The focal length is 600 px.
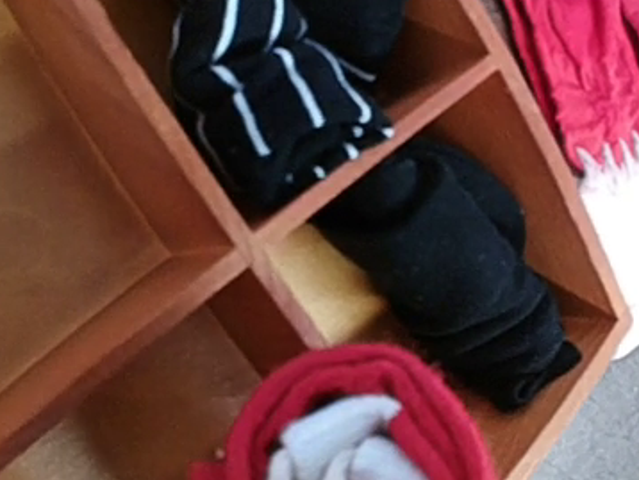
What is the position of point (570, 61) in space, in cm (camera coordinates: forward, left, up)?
(21.8, -9.9, 7.1)

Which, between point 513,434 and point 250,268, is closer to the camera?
point 250,268

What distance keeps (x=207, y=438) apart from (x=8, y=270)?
2.60 inches

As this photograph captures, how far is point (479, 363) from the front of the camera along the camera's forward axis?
0.159m

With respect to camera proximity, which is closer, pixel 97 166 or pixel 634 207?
pixel 97 166

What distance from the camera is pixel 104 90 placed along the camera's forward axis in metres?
0.108

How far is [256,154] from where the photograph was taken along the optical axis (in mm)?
108

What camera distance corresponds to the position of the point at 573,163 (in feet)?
0.689

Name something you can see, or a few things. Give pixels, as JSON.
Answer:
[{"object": "wooden tray", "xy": [106, 140]}]

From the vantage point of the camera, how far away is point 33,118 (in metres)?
0.132

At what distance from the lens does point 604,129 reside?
8.65 inches

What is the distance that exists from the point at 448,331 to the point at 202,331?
0.209ft

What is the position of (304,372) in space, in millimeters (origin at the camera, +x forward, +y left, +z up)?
(74, 2, -17)

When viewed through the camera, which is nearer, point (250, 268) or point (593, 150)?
point (250, 268)

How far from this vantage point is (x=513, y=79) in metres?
0.144

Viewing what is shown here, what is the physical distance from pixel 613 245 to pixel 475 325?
3.93 inches

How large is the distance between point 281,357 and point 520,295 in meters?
0.065

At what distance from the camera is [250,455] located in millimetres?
70
